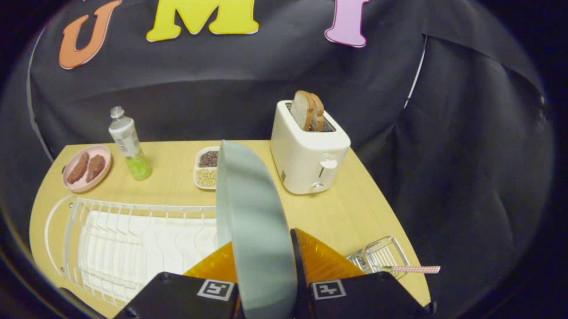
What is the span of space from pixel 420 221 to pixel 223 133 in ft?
3.192

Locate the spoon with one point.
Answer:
(412, 269)

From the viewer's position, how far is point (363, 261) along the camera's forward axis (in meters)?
0.283

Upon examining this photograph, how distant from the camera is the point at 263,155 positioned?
58.9 cm

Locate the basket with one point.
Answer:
(380,253)

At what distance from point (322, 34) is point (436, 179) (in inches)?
31.16

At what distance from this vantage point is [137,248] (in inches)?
9.87

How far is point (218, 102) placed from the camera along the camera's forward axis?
1.939 ft

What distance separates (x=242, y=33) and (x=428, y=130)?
0.841 m

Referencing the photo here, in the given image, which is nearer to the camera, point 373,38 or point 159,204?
point 159,204

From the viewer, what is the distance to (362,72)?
2.073 feet

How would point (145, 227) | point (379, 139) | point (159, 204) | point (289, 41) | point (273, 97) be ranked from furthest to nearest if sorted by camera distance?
point (379, 139), point (273, 97), point (289, 41), point (159, 204), point (145, 227)

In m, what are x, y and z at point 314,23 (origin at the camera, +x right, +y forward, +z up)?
(0.109, 0.461, 0.521)

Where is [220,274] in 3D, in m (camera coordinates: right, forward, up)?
(-0.032, 0.077, -0.070)

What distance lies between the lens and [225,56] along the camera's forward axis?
0.487 metres

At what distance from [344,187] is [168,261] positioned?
49.5cm

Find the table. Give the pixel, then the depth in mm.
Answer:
(342, 212), 452 mm

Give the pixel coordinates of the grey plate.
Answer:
[257,236]

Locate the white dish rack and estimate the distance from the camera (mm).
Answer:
(131,241), 256 mm

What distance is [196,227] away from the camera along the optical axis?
337mm

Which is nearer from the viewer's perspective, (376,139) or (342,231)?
(342,231)

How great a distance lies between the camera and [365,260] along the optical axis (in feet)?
0.928
